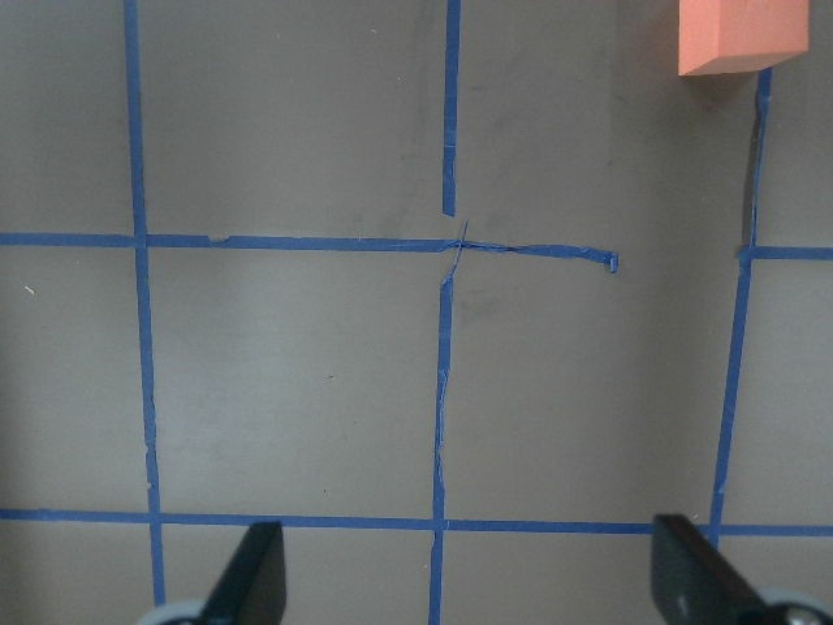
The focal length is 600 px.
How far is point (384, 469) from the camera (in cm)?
51.6
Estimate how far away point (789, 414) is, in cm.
50.5
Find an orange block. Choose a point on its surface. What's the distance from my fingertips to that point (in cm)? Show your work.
Where the fingertips would meet: at (465, 534), depth ≈ 16.0 cm
Orange block: at (726, 35), depth ≈ 39.7 cm
Forward = object depth − fingertip depth = 39.7 − 16.0 = 23.7 cm
Right of the fingertips ≈ 19.0 cm
Down from the fingertips ≈ -24.1 cm
Distance = √(forward² + right² + down²) = √(23.7² + 19.0² + (-24.1)²) = 38.8 cm
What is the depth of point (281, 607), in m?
0.14
